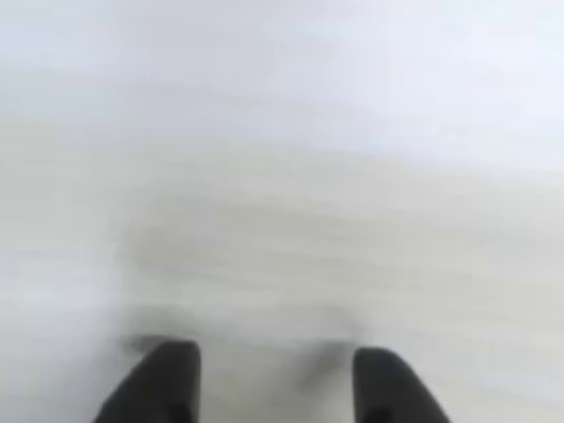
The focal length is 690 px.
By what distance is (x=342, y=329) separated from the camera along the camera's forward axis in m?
0.147

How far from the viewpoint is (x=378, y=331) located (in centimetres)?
14.8

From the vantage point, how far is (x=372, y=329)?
0.484 feet

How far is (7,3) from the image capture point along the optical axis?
129 mm

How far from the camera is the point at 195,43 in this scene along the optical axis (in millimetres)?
134

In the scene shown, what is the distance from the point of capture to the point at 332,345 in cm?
14.7

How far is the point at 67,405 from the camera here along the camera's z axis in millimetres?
142

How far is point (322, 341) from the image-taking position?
0.146m

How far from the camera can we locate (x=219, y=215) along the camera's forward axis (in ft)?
0.459
